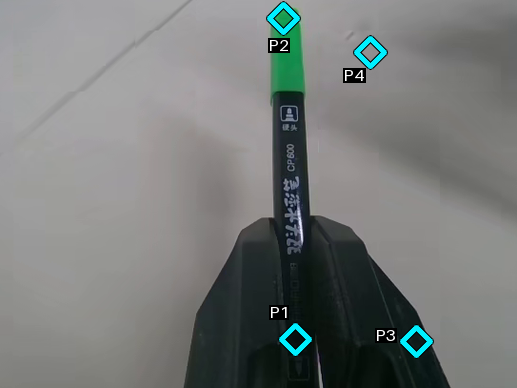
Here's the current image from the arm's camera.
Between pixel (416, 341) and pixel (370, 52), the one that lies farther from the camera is pixel (370, 52).
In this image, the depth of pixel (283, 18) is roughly 11.7 cm.
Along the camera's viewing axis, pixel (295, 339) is 7.9 cm out.
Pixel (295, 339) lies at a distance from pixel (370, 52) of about 19.1 cm.
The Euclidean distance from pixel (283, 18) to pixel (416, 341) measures 9.9 cm.
